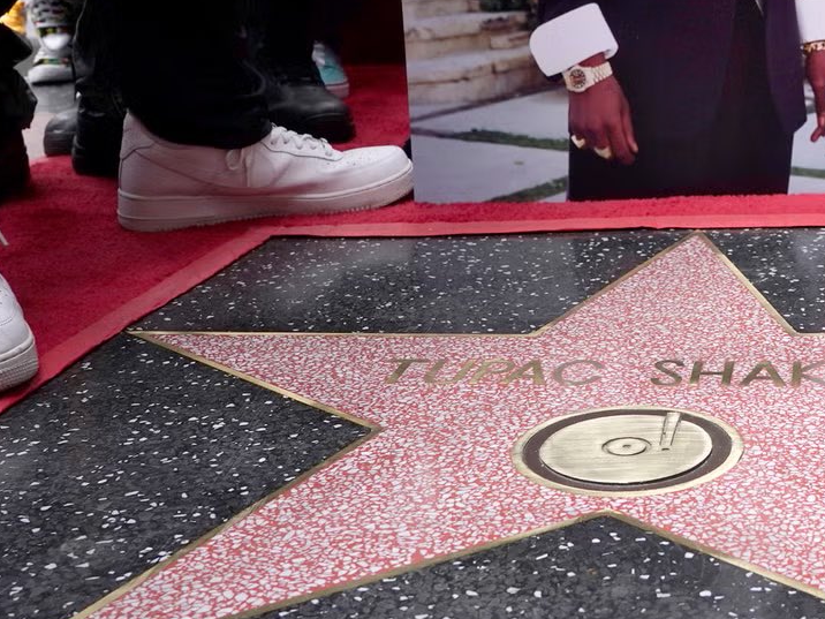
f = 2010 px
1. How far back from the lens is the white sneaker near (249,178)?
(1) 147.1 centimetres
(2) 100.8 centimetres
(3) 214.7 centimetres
3
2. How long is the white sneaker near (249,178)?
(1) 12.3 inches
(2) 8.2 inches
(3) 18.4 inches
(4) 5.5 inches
1
